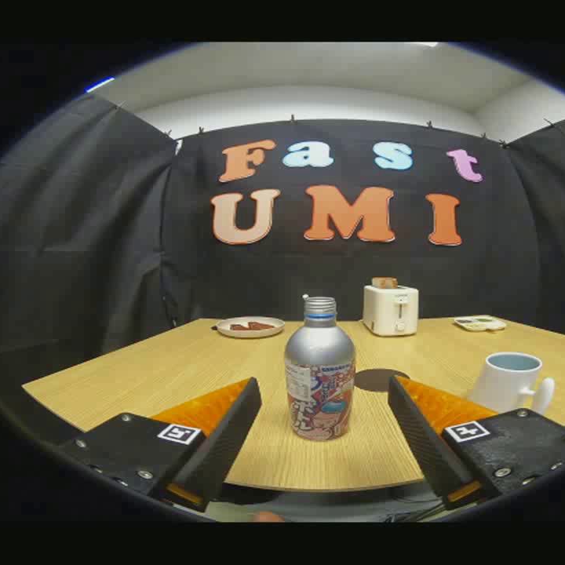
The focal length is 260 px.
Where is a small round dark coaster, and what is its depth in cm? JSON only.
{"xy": [374, 377], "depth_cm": 38.2}
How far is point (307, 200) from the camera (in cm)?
92.1
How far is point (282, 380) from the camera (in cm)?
38.9
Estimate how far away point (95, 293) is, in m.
0.69
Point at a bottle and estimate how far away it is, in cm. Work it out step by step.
Pixel: (318, 348)
Edges: (285, 368), (355, 368)
Apparent size = 355 − 285 = 70 px
Real size ≈ 6.0 cm
Distance from the camera = focal length × real size ÷ apparent size = 260 × 6.0 ÷ 70 = 22.3 cm
